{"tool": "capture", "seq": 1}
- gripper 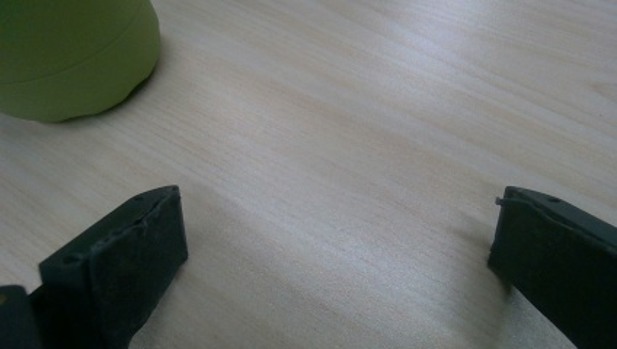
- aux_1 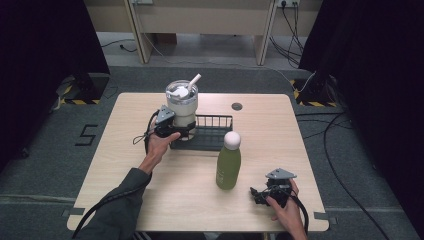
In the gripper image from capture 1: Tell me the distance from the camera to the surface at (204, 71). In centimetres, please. 13.1 cm
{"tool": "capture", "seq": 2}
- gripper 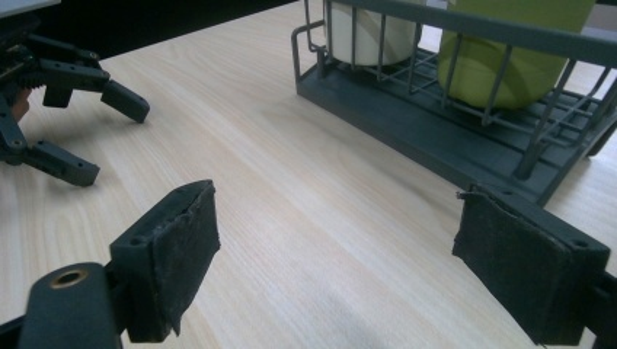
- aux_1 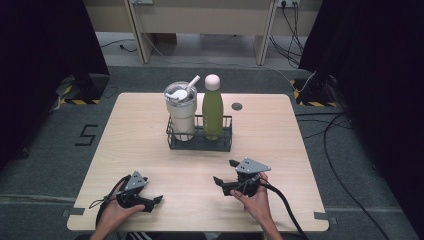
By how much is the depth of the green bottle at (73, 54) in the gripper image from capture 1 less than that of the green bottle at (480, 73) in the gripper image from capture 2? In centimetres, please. 8.4 cm
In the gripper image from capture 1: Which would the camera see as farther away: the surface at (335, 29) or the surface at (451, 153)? the surface at (335, 29)
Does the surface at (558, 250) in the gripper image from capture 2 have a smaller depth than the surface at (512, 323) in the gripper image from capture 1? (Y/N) Y
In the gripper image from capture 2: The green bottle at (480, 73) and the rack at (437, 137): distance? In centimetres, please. 5.7 cm
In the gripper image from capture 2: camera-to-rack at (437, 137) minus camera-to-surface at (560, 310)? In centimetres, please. 15.9 cm
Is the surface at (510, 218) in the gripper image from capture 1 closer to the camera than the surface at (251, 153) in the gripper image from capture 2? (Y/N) Y
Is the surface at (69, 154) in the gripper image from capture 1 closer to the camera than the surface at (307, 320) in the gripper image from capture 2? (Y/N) Y
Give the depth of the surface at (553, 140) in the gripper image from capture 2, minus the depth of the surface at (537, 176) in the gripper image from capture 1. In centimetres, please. 5.8 cm
